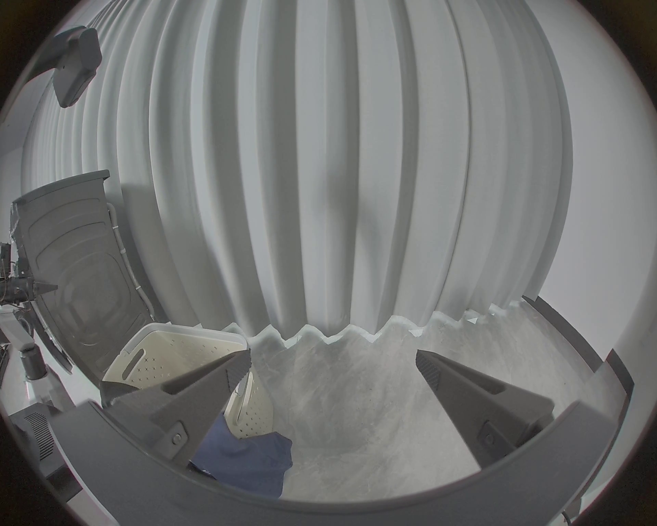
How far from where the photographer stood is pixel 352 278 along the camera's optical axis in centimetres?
71.6

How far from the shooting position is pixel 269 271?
60.7 centimetres

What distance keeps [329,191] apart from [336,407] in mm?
698

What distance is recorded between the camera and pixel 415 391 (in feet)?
1.720

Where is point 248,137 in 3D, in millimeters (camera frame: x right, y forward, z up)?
(-245, 445, 381)

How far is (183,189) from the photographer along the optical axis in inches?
20.10

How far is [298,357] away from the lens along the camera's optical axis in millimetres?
696

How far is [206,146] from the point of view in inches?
16.03

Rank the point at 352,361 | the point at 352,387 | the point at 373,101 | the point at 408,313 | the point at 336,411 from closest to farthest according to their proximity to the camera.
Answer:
the point at 373,101
the point at 336,411
the point at 352,387
the point at 352,361
the point at 408,313

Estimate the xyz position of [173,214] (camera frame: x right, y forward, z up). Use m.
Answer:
(-0.568, 0.511, 0.176)

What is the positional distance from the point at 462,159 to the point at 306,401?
38.43 inches

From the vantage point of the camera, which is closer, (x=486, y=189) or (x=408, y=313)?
(x=486, y=189)

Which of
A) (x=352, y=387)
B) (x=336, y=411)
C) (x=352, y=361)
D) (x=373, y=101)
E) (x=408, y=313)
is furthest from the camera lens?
(x=408, y=313)

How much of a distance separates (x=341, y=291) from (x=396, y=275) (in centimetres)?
23.6

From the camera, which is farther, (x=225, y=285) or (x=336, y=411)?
(x=225, y=285)

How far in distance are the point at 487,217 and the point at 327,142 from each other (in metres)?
0.669

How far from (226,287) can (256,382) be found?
17.70 inches

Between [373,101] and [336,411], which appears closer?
[373,101]

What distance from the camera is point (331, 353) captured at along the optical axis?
0.712 metres

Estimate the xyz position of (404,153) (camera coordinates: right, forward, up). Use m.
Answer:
(0.226, 0.460, 0.330)

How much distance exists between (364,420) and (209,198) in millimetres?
862

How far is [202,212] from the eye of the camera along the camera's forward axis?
22.67 inches

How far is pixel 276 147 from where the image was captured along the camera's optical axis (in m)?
0.458
